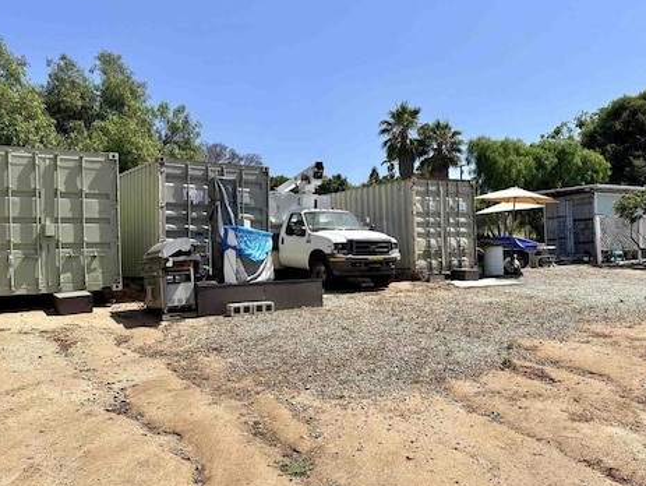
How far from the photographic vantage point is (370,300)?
12.0 meters

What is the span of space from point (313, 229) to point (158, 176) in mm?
4177

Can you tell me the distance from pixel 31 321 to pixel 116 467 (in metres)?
6.67

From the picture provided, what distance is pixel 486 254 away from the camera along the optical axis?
16.8 meters

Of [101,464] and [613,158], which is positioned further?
[613,158]

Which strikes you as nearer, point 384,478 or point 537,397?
point 384,478

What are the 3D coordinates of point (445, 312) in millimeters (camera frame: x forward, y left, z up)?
(10152, -2179, -1224)

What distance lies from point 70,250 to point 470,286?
29.2 feet

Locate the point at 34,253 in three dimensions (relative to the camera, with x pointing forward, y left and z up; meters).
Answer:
(10.58, 5.02, -0.19)

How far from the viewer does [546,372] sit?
6136 mm

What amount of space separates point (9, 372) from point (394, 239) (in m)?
9.78

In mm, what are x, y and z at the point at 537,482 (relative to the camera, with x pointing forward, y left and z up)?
(3775, -1441, -1606)

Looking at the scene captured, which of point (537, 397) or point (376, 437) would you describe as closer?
point (376, 437)

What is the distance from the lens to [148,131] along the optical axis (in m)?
26.8

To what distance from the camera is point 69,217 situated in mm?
10835

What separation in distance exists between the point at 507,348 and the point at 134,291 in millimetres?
8047

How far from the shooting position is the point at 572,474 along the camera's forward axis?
3.90 m

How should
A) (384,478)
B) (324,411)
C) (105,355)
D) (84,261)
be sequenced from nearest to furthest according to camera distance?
(384,478) → (324,411) → (105,355) → (84,261)

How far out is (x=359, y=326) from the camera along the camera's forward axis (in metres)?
8.94

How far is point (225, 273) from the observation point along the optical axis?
11.0 m

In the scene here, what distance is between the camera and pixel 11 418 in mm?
5272

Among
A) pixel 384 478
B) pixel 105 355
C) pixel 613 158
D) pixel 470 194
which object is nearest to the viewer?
pixel 384 478

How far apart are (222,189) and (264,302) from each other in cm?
255
